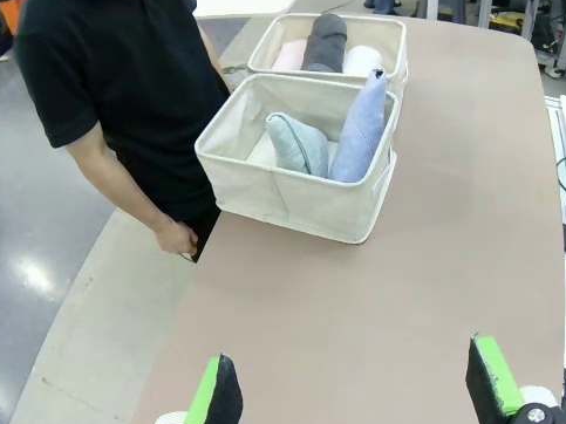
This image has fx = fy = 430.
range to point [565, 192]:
830 millimetres
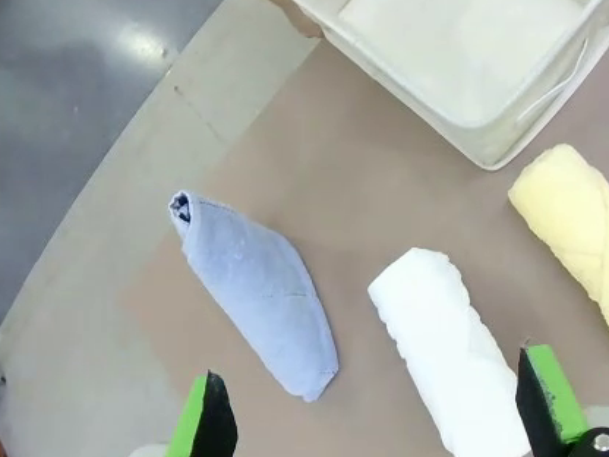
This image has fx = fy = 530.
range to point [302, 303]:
541 millimetres
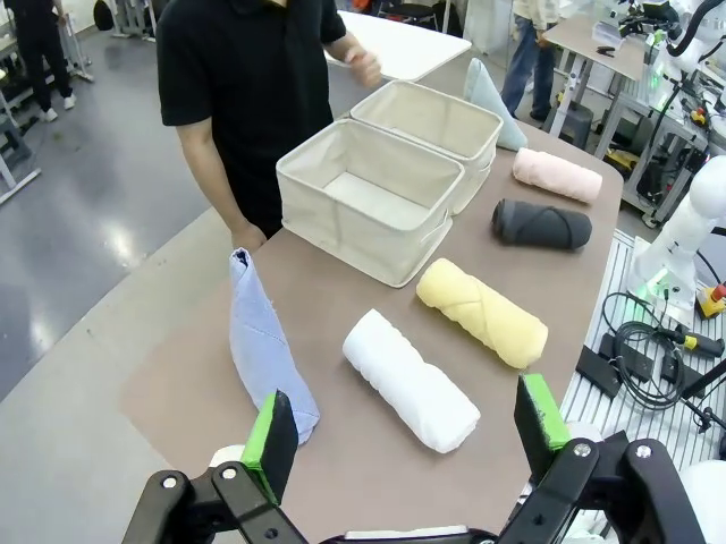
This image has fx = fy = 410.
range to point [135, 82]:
3145 millimetres
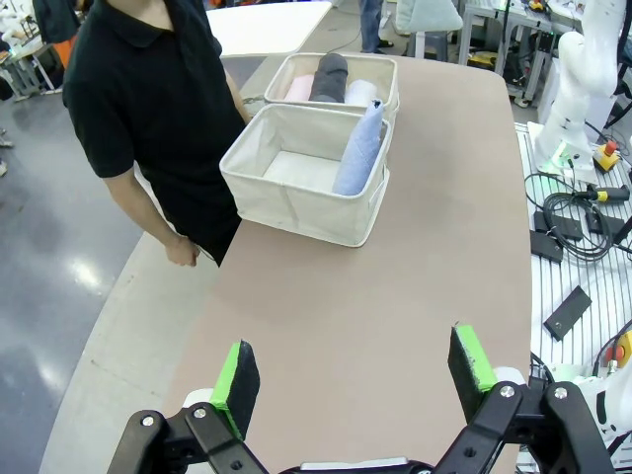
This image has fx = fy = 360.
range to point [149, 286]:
1701 millimetres
